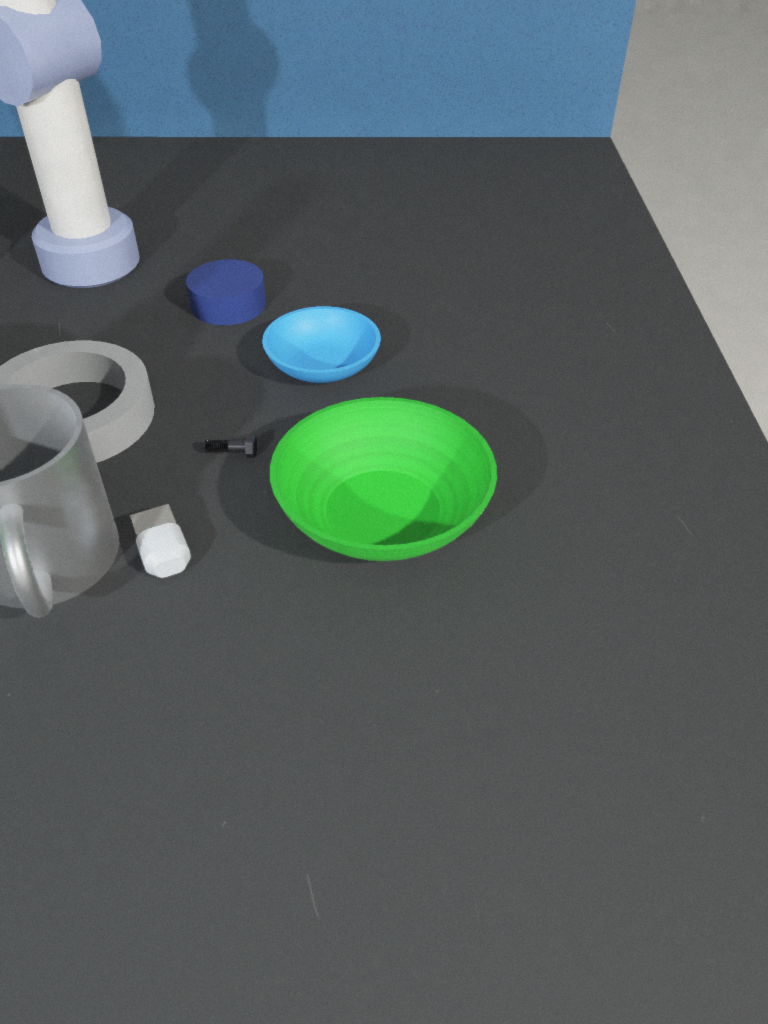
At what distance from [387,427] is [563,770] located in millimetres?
226

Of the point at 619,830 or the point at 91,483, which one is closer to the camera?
the point at 619,830

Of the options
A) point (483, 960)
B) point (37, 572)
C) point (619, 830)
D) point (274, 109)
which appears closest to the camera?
point (483, 960)

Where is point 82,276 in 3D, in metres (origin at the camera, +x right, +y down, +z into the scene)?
(-0.231, -0.180, 0.652)

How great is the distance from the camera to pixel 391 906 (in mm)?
334

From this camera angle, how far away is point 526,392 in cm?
57.1

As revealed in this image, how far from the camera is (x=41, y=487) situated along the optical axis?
392mm

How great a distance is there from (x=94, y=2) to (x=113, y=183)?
19.2 cm

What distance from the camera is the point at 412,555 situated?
43.3cm

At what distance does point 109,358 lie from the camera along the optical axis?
1.822 feet

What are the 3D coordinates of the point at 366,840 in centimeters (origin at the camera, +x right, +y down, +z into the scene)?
(-0.7, 13.6, 35.3)

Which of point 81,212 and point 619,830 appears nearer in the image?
point 619,830

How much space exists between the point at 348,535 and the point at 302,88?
2.024 ft

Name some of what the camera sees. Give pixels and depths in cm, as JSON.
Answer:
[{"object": "bowl", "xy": [321, 343], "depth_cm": 60.4}]

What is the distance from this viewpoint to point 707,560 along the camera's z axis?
0.465m

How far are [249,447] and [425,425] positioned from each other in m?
0.107

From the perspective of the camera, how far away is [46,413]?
0.442 metres

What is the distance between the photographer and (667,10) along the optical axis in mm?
3458
